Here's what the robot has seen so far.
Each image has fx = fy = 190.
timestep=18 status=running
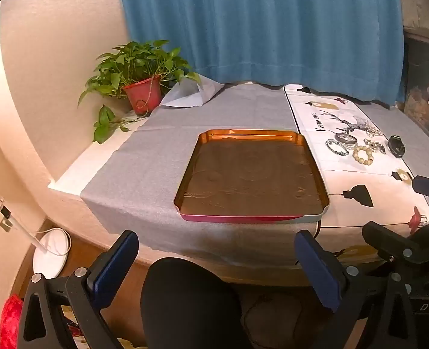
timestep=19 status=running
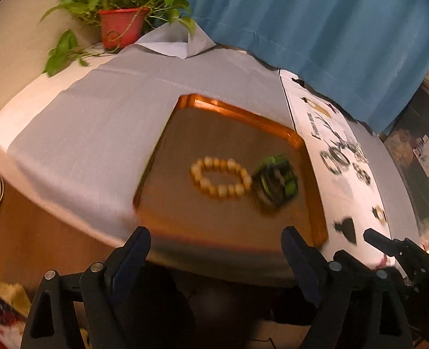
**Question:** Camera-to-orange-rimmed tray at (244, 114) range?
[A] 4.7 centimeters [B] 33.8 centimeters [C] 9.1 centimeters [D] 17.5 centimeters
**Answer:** B

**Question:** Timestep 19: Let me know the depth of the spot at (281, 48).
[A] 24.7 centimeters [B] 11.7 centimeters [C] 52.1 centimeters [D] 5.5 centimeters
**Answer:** C

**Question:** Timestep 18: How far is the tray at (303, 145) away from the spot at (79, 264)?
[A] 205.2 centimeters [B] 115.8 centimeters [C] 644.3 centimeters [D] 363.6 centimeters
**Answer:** B

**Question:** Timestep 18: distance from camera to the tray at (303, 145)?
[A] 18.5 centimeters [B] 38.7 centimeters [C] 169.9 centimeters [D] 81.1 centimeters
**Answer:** B

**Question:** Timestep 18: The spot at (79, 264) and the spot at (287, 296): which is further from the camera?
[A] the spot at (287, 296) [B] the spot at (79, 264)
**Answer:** B

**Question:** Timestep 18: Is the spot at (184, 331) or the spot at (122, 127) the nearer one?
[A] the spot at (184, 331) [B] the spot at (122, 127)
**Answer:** A

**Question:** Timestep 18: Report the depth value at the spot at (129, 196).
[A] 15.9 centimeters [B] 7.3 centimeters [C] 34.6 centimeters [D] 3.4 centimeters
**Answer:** C

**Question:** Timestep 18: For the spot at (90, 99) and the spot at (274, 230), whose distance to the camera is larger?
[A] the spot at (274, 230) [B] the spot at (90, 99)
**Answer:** B

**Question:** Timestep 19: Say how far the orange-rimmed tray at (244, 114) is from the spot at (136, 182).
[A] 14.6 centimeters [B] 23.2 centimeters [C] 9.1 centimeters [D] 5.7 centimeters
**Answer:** B

